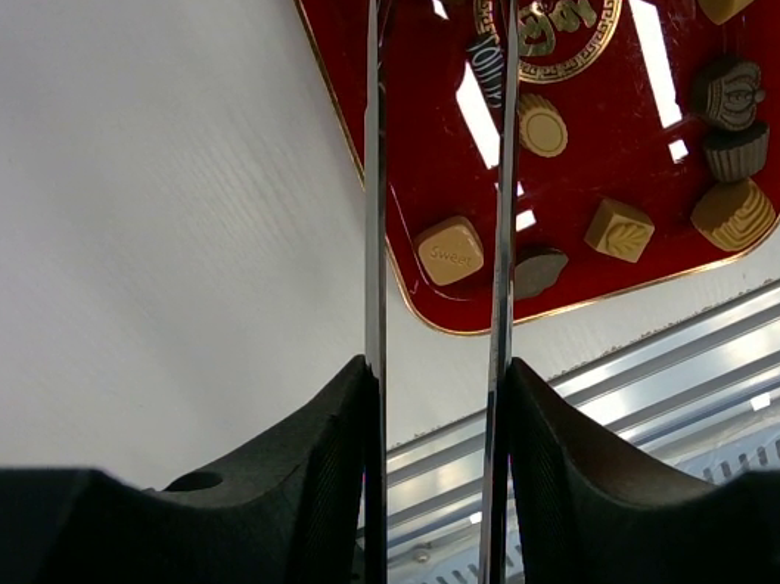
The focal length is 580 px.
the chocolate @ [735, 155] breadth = 2 centimetres
